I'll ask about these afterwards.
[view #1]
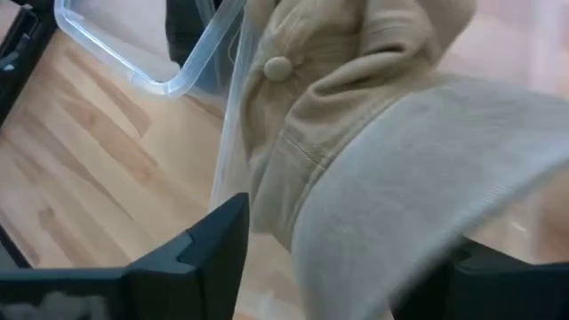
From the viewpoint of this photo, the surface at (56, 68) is 49.6 cm away.
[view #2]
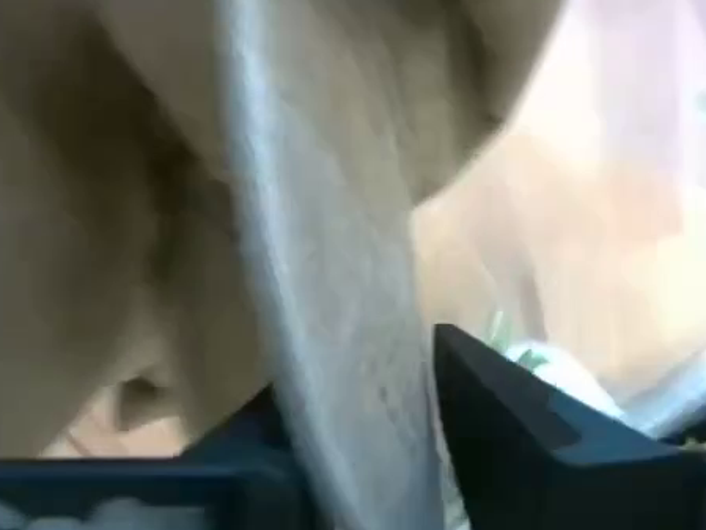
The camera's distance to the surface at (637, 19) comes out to 22.0 cm.
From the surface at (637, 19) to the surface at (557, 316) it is 15.6 cm.
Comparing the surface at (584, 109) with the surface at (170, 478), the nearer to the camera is the surface at (170, 478).
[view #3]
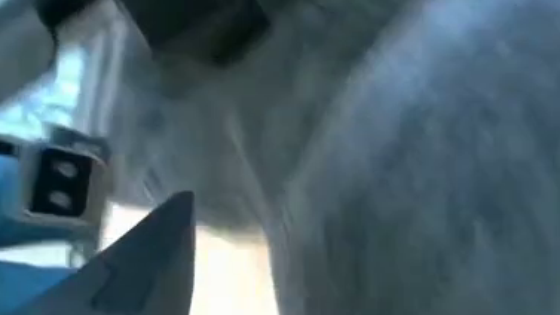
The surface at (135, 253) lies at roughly 7.4 cm from the camera.
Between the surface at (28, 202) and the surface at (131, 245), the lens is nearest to the surface at (131, 245).
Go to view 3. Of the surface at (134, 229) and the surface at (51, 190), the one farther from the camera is the surface at (51, 190).
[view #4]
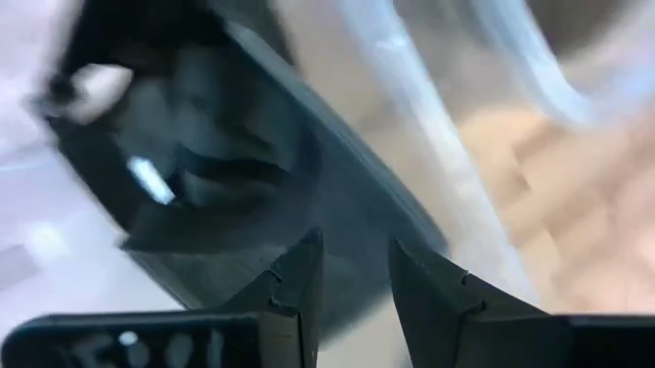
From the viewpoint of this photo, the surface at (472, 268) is 31.5 cm away.
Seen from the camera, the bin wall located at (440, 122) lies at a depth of 30.2 cm.
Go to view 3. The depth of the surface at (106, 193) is 30.0 cm.
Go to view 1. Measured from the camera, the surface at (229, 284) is 7.9 cm away.
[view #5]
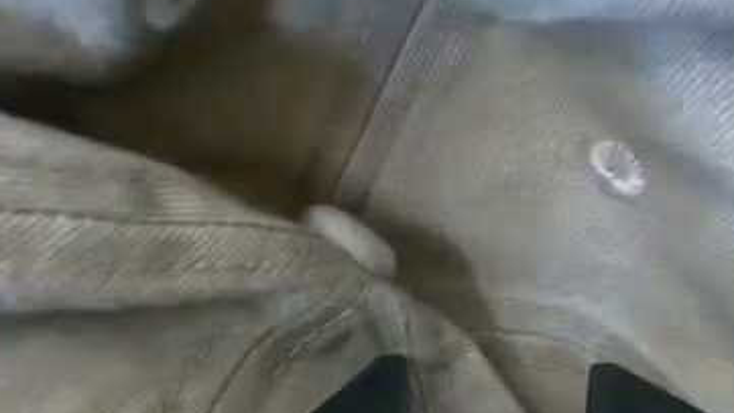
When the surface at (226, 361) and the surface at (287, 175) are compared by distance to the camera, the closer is the surface at (226, 361).
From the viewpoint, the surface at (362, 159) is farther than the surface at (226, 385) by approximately 2.1 cm.
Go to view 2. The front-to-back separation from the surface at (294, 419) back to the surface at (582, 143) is 18.2 cm.
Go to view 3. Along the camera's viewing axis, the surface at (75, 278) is 6.6 cm out.
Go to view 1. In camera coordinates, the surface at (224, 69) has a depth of 26.3 cm.
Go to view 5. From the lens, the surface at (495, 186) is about 12.8 cm away.
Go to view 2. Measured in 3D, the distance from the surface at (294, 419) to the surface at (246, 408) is 1.0 cm.
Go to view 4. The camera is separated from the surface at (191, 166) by 20.0 cm.
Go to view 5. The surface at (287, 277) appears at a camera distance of 11.7 cm.
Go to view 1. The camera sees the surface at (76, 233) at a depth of 44.6 cm.
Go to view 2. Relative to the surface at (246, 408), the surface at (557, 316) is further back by 22.5 cm.
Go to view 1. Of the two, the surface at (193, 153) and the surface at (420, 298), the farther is the surface at (193, 153).
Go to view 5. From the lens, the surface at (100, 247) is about 10.7 cm away.
